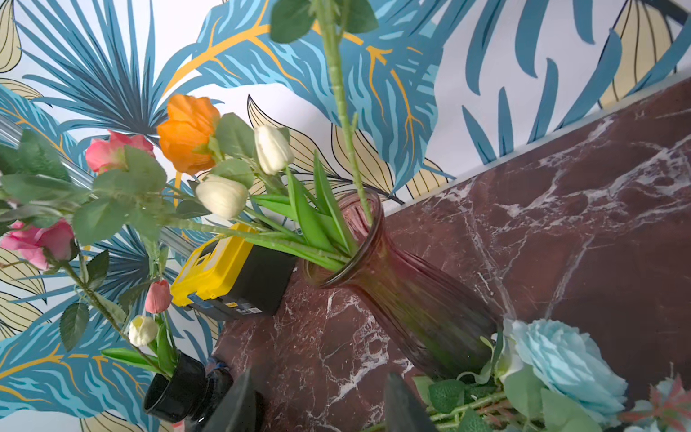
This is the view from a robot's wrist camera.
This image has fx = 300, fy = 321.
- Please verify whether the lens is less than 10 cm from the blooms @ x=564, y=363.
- no
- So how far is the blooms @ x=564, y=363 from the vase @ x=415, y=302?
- roughly 10.8 cm
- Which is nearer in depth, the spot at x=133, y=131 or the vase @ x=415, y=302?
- the vase @ x=415, y=302
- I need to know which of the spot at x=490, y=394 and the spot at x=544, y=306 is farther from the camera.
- the spot at x=544, y=306
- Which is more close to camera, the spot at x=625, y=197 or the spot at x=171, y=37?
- the spot at x=625, y=197
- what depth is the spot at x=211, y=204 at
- roughly 27.0 cm
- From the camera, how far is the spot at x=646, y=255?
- roughly 31.2 cm
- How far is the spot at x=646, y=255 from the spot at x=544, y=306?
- roughly 9.5 cm
